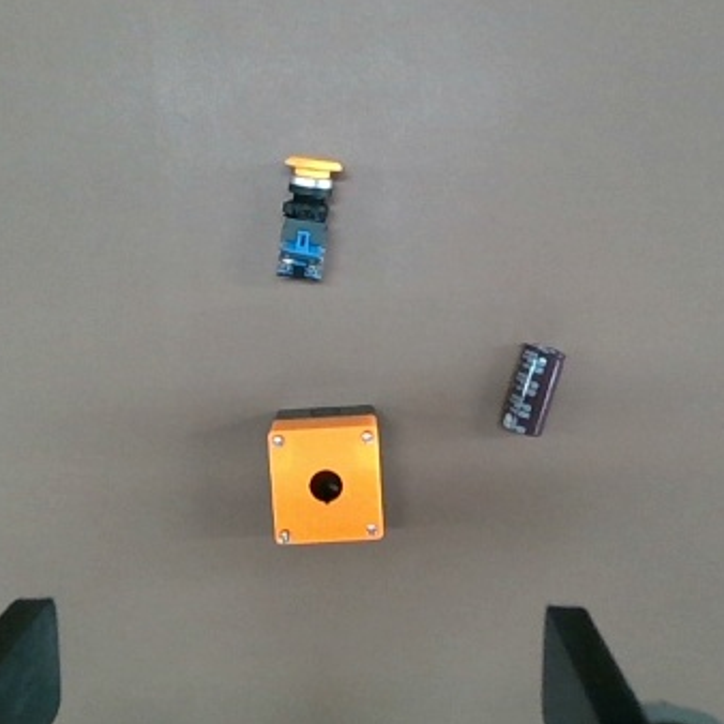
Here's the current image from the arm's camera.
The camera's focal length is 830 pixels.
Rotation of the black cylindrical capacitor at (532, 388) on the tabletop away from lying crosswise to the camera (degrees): 72
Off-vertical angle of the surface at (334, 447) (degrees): 88
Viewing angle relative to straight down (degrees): 11
